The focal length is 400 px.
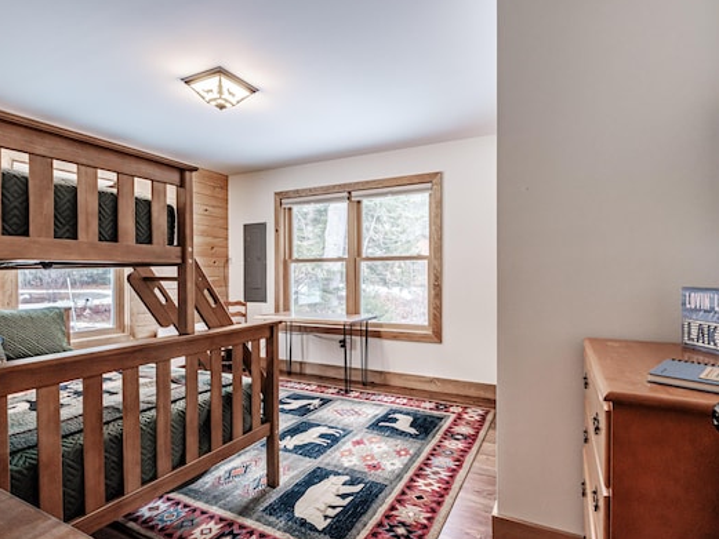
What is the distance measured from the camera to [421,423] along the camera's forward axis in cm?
295

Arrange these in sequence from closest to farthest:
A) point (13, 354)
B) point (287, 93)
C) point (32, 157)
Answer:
point (32, 157)
point (13, 354)
point (287, 93)

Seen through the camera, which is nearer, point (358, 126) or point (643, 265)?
point (643, 265)

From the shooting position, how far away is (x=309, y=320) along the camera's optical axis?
374 cm

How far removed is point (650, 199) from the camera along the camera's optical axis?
140 centimetres

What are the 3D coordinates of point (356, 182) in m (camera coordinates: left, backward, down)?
(0.03, -4.18, -0.90)

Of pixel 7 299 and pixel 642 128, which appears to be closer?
pixel 642 128

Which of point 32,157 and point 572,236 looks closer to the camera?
point 32,157

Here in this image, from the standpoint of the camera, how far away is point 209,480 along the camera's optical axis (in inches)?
85.6

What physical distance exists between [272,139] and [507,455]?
10.4ft

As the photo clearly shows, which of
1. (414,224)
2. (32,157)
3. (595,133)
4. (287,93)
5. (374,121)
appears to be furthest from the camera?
(414,224)

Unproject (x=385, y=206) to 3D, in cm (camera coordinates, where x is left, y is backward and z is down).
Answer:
(-27, -417, -66)

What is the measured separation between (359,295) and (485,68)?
96.7 inches

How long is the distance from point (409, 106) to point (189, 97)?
61.3 inches

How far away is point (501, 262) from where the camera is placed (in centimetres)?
161

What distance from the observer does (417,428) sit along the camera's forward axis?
2867 mm

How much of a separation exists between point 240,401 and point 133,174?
1.10 metres

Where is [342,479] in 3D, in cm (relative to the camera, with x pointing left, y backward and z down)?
(9, -216, 114)

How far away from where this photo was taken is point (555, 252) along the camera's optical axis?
152 centimetres

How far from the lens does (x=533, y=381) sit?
1557 millimetres

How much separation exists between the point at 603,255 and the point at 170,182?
1.69 metres

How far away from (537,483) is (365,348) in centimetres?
266

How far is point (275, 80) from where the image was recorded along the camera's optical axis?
260cm
